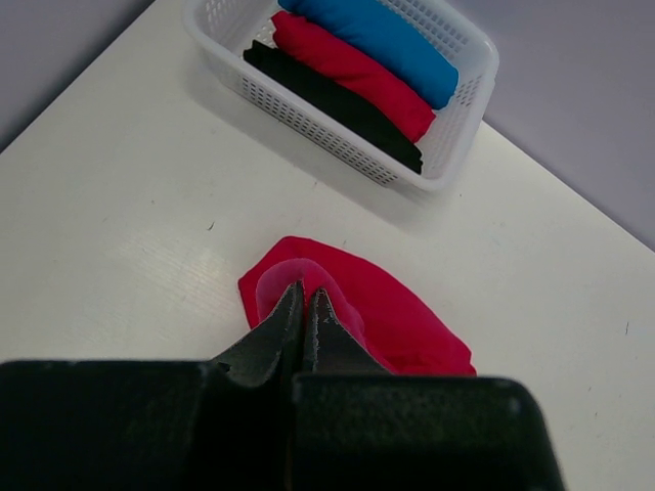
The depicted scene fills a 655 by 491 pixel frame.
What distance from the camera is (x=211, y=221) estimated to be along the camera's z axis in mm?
473

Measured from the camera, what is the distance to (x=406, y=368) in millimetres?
478

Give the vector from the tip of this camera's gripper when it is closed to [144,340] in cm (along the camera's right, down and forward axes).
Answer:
(-18.6, 8.0, 27.4)

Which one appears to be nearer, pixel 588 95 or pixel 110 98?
pixel 110 98

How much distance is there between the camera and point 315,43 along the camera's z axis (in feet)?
1.641

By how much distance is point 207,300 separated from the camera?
1.482 feet

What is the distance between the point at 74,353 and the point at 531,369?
0.579 m

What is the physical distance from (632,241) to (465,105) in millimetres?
434

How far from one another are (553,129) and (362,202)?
323mm

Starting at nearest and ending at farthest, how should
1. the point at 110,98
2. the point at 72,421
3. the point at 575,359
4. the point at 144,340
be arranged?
the point at 72,421 → the point at 144,340 → the point at 110,98 → the point at 575,359

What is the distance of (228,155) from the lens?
49.8 cm

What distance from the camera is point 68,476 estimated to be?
1.13 inches

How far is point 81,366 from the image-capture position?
34mm

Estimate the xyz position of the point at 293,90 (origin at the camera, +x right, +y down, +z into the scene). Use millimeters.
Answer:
(-40, -191, 484)

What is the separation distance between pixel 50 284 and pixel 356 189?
1.217 feet

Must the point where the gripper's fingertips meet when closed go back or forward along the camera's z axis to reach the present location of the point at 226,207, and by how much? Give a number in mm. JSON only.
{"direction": "forward", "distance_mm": 333}

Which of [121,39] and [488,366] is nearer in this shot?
[121,39]

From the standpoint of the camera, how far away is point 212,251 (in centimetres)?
46.6

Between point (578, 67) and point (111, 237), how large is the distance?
0.605m

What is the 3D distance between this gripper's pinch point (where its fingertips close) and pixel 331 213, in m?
0.381

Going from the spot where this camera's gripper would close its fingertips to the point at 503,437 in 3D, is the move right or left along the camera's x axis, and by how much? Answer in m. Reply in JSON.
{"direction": "right", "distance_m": 0.019}

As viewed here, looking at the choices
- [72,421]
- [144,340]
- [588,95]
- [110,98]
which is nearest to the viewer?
[72,421]

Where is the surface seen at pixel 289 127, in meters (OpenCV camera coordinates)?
(-0.049, -0.161, 0.532)

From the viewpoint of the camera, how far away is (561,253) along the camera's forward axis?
25.10 inches

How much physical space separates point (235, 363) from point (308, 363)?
0.047 ft

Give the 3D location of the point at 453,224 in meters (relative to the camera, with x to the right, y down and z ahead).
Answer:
(0.186, -0.034, 0.583)

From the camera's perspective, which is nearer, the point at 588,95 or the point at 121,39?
the point at 121,39
